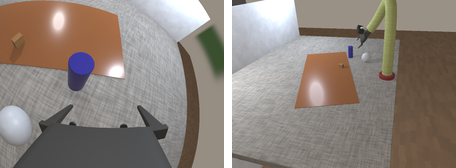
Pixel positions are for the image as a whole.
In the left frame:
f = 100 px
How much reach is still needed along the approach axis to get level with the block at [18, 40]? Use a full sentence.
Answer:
In the gripper's forward direction, the gap from the tips to the block at [18, 40] measures 0.04 m.
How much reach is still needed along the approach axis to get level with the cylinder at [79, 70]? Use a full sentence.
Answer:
In the gripper's forward direction, the gap from the tips to the cylinder at [79, 70] measures 0.01 m.
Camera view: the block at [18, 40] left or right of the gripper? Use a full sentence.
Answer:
Horizontally, the block at [18, 40] is offset from the gripper to the left.
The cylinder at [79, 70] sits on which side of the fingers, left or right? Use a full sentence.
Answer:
Compared with the jaws, the cylinder at [79, 70] is off to the left.
